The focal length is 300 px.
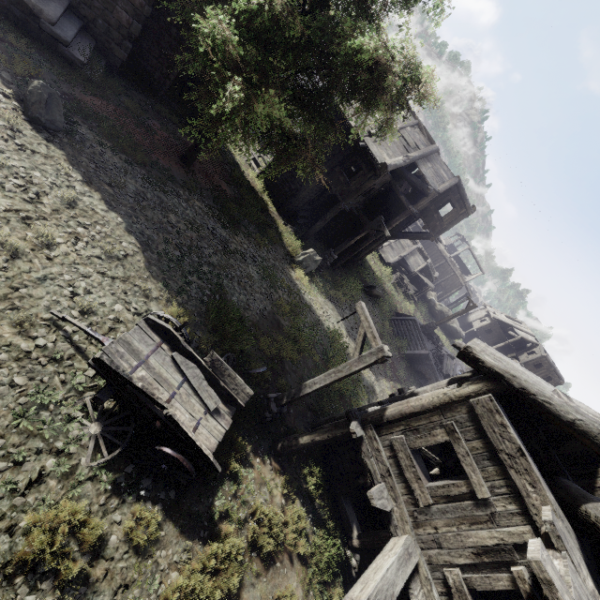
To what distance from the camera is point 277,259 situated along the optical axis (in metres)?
15.7

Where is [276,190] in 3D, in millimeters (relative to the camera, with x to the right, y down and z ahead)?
(-1550, -7082, 19453)

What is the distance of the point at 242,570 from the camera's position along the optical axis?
5.91m

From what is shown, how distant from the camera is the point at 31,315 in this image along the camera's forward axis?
5547 millimetres

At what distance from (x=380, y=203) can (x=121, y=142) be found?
16.6 meters

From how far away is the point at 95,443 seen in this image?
17.3 feet

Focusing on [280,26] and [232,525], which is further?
[280,26]

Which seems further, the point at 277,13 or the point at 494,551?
the point at 277,13

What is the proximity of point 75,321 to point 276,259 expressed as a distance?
34.6 feet

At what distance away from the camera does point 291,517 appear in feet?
25.2

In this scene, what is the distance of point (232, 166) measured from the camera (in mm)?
18016

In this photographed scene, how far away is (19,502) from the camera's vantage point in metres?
4.18

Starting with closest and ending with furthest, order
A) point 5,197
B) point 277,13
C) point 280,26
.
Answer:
point 5,197, point 277,13, point 280,26

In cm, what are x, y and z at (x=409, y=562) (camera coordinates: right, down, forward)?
(210, 506, 577)

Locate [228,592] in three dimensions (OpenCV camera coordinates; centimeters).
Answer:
(-136, 557, 571)

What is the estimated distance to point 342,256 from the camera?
21.4m

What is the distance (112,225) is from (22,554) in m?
7.13

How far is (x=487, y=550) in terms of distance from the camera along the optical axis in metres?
5.45

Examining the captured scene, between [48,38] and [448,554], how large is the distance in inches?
744

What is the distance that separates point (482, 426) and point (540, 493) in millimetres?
1243

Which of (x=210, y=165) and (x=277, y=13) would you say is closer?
(x=277, y=13)

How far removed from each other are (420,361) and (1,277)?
2475cm

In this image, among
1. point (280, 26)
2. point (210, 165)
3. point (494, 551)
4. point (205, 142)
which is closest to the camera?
point (494, 551)
